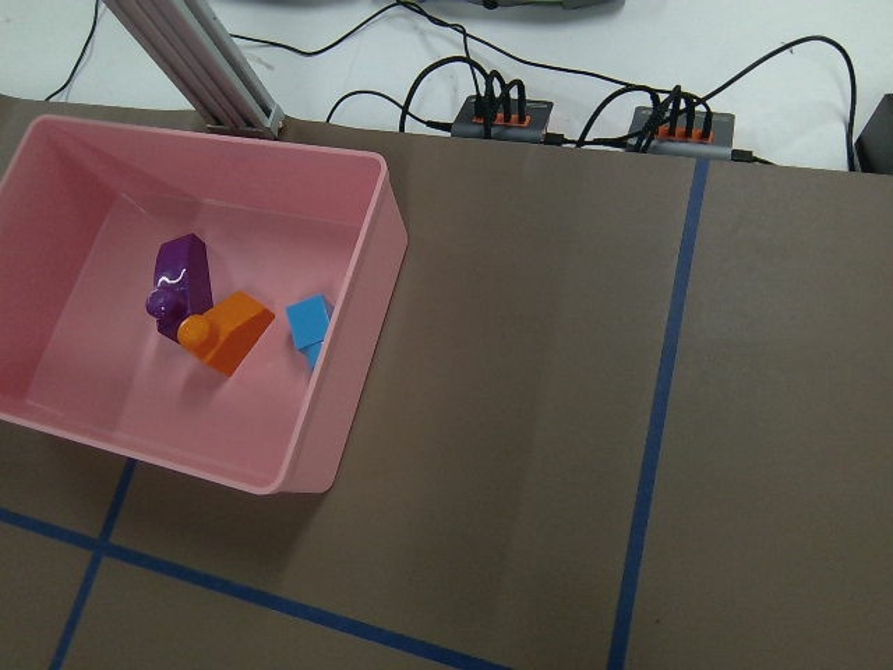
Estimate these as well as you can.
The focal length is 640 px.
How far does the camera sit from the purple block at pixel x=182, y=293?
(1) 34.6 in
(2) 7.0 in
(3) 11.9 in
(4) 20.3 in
(4)
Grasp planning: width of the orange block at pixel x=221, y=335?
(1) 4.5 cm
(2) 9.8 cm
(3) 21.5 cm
(1)
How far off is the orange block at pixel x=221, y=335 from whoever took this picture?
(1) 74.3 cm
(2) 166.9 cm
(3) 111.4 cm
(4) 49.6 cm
(4)
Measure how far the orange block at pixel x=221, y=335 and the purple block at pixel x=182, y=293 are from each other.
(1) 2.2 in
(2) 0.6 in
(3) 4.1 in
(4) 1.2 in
(1)
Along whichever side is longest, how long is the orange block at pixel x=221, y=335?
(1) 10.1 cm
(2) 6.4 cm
(2)
